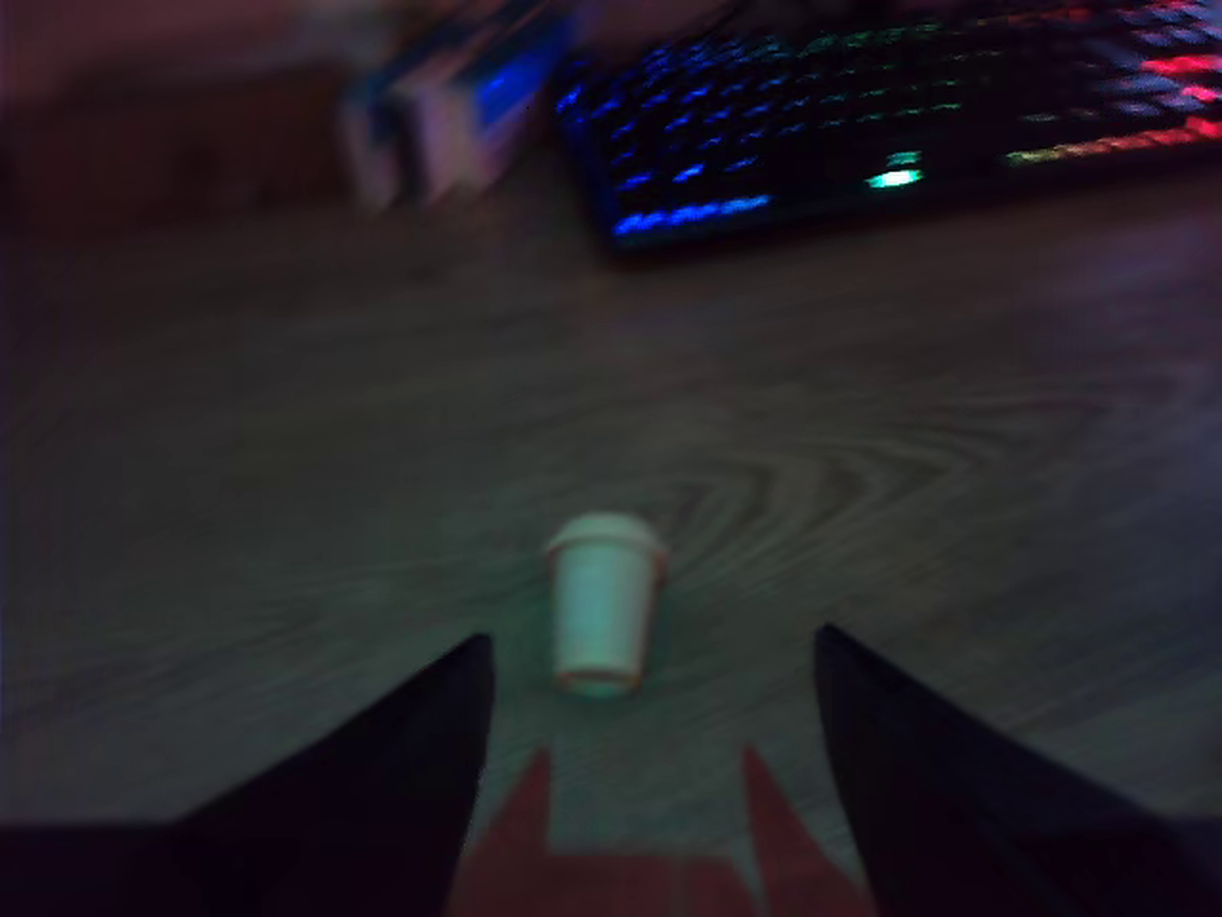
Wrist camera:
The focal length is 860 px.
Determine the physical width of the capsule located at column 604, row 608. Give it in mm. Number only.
30

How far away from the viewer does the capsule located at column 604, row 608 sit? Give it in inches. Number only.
9.3

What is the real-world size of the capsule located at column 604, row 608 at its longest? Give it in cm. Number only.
5.3

